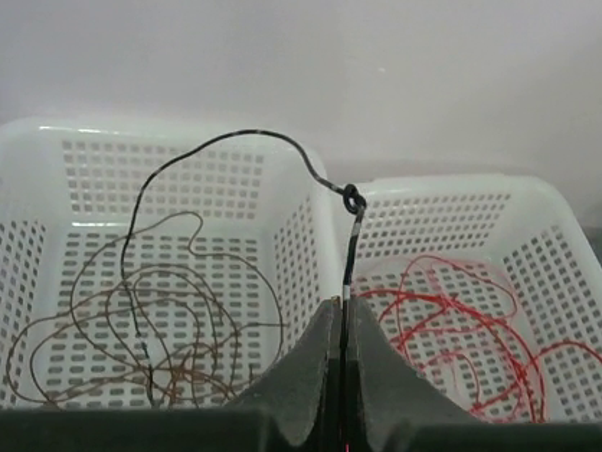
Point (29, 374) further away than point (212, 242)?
No
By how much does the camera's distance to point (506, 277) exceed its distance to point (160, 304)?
8.9 centimeters
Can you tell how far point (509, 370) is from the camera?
54.2 centimeters
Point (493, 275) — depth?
59.6 centimeters
